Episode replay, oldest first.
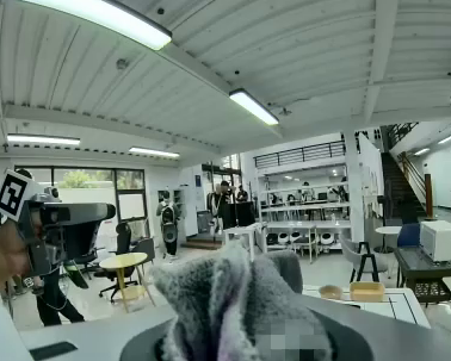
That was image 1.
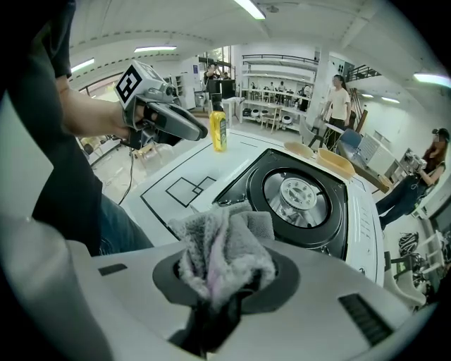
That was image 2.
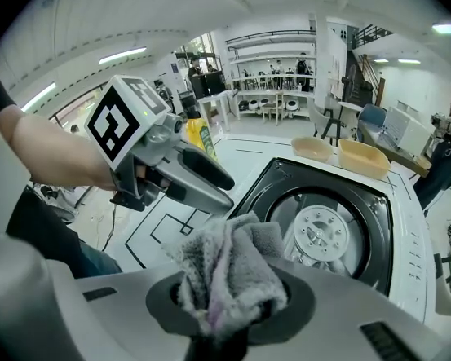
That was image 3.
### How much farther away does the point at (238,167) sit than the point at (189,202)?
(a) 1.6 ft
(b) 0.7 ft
(b)

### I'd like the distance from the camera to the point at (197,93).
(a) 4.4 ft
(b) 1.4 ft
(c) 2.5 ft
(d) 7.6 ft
(d)

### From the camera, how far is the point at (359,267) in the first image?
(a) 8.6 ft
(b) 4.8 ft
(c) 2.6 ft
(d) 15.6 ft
(b)

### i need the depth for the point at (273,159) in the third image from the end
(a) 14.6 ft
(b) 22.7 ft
(b)

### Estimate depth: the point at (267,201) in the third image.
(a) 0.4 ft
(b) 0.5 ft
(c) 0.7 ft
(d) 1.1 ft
(b)

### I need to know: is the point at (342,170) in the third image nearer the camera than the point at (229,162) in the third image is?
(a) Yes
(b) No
(a)

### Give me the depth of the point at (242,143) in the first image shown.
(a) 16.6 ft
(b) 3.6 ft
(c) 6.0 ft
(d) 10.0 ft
(a)

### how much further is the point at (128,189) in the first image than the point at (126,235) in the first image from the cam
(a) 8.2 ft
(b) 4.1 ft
(a)

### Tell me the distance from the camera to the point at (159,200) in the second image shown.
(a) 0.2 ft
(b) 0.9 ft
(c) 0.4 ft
(b)

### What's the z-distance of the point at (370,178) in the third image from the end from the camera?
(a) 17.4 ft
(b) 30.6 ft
(a)

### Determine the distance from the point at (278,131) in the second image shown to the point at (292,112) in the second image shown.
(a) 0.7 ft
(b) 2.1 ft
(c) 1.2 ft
(b)

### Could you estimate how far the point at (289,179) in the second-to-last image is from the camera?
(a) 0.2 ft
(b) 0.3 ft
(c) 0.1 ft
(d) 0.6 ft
(d)

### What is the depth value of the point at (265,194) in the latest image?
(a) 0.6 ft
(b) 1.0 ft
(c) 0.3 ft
(a)

